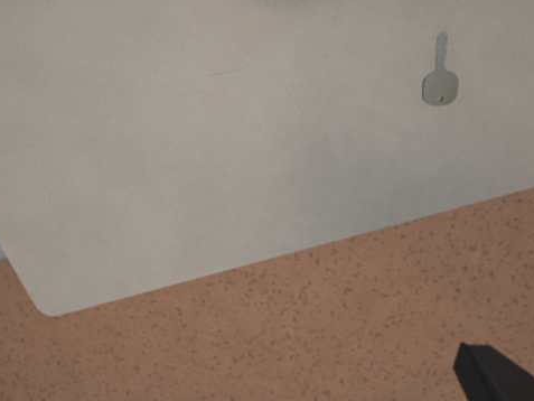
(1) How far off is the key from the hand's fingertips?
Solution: 26.9cm
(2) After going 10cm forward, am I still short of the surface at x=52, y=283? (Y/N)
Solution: Y
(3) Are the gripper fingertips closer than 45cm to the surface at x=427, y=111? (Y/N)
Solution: Y
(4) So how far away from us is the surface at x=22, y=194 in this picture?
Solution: 36.6cm
